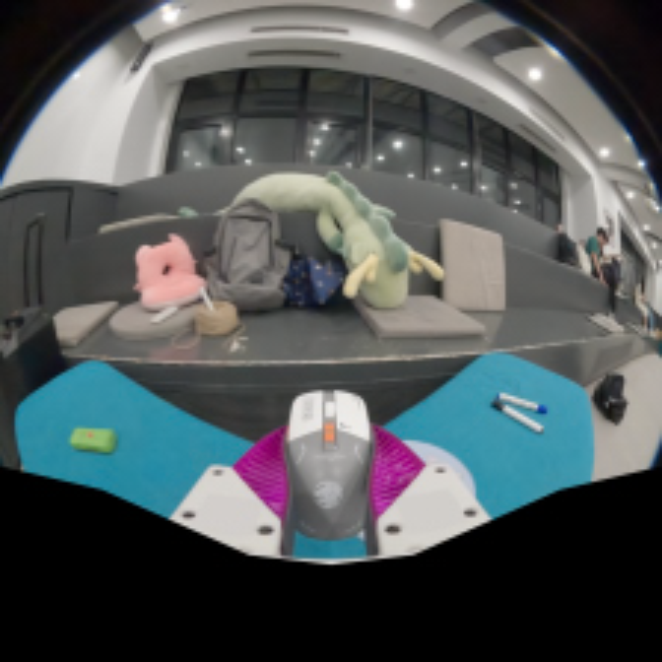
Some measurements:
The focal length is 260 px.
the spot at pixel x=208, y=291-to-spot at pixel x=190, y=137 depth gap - 0.89 meters
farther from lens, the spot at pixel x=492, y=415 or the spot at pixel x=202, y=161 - the spot at pixel x=202, y=161
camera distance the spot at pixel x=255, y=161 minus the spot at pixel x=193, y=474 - 1.84 meters
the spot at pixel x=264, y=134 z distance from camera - 2.03 meters
